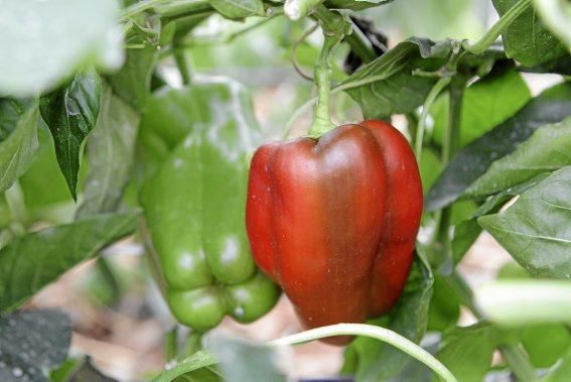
How long do you think the green bell pepper at (204, 203) is? Use mm.
Answer: 122
So how far is the pepper stem at (324, 68) from the green leaf at (72, 120)? Use mm.
Answer: 111
Would the ripening pepper with red and green patches at (336, 221) go between two walls 50 mm apart? True or false?
Answer: False.
How long is the pepper stem at (324, 68) physically? Use mm.
Answer: 53
I'm curious how wide the pepper stem at (324, 68) is. Use mm.
Answer: 6
